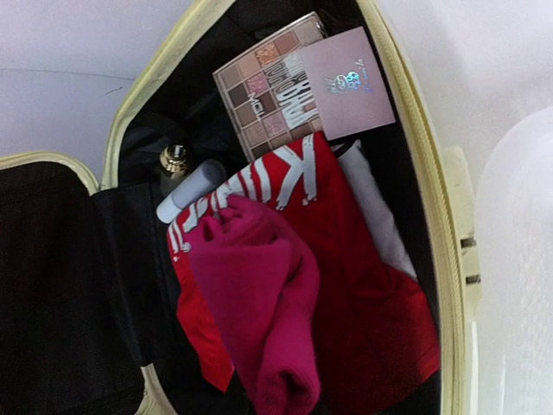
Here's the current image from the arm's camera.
estimated depth of the point at <288, 156> = 8.5 inches
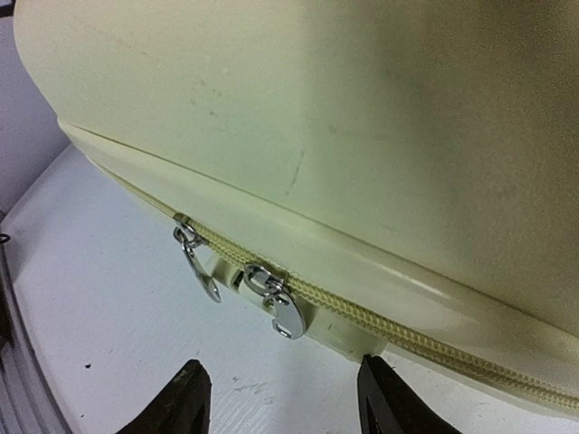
estimated depth of the point at <49, 295> = 10.2 inches
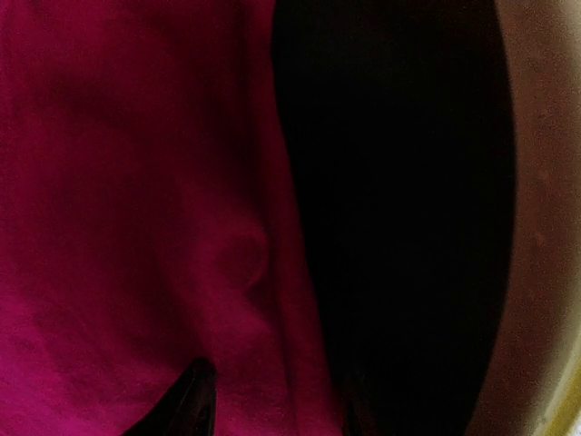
estimated depth of the point at <59, 193> = 2.9 inches
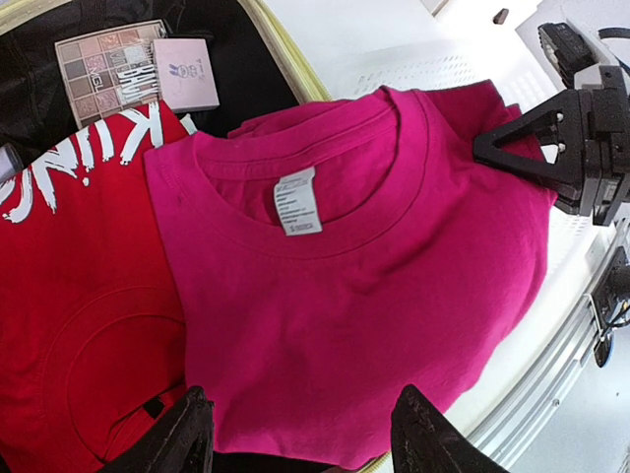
estimated depth of the point at <201, 226> = 8.2 inches
